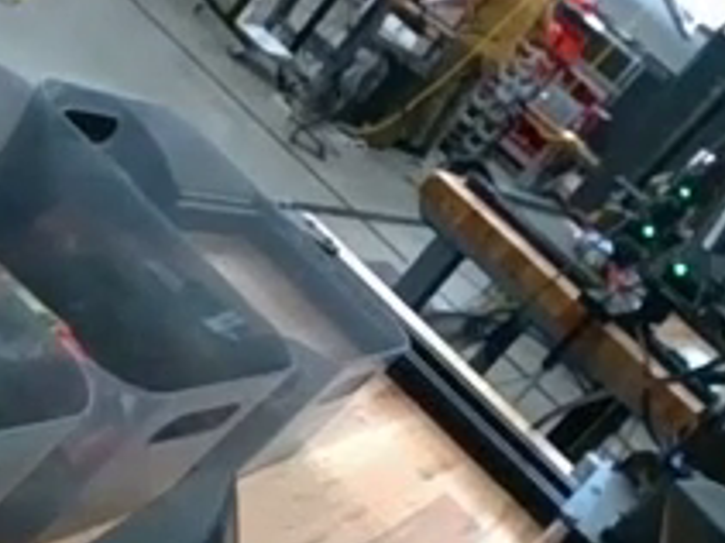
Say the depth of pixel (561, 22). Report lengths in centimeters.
411.7 centimeters

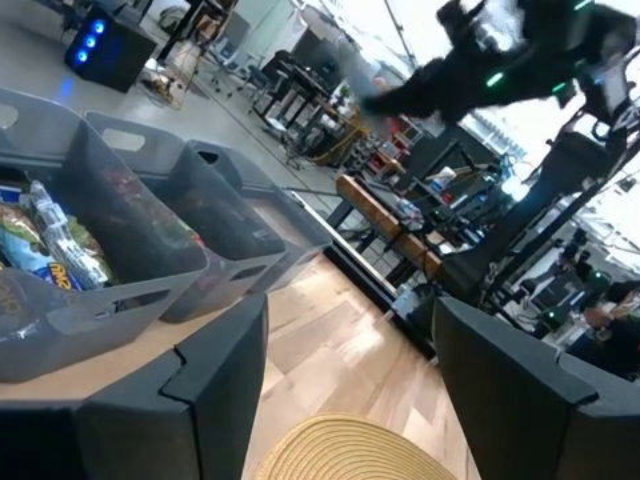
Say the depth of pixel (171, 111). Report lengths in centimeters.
352.6 centimeters

